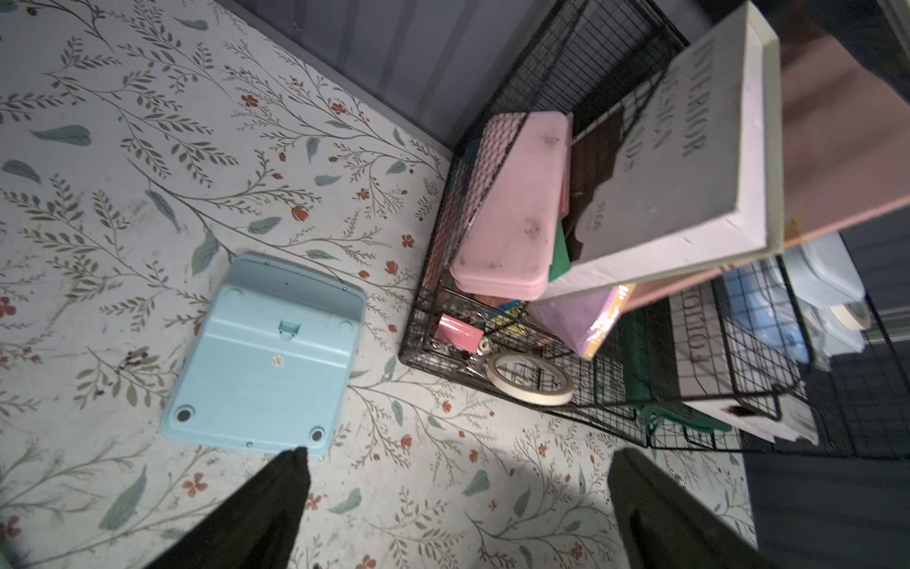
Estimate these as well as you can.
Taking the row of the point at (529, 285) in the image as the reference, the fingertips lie below it.
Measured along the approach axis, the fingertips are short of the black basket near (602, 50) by 34.1 centimeters.
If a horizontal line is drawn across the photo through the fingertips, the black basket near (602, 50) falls above it.
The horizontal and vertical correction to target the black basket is 15.6 centimeters to the right and 14.2 centimeters up.
